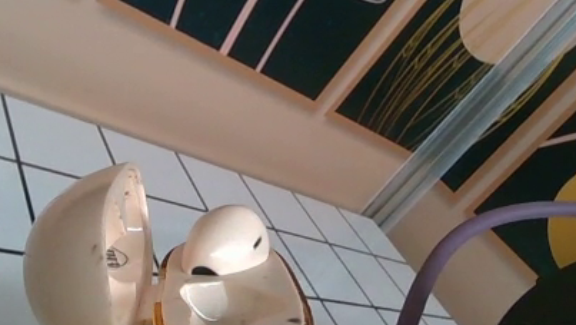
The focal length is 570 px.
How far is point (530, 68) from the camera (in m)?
0.81
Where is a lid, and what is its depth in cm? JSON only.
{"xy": [87, 269], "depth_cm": 7.2}
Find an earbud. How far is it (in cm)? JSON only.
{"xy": [227, 241], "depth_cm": 8.9}
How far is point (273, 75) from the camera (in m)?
0.67
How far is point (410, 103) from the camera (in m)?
0.81
